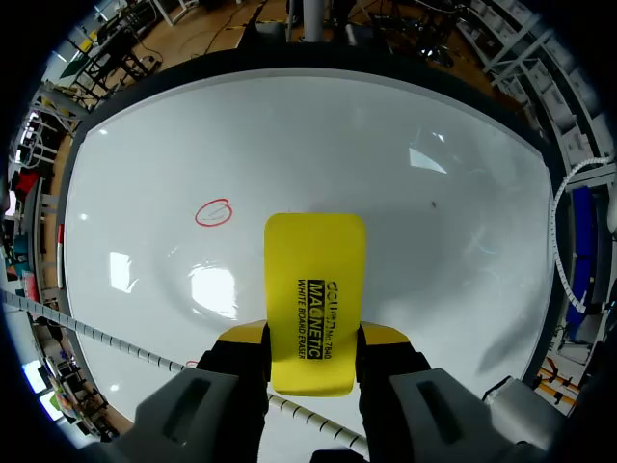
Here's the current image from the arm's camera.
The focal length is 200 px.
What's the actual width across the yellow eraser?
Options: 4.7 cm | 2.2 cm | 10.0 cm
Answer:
4.7 cm
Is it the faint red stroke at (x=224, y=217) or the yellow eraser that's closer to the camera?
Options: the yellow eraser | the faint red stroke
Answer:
the yellow eraser
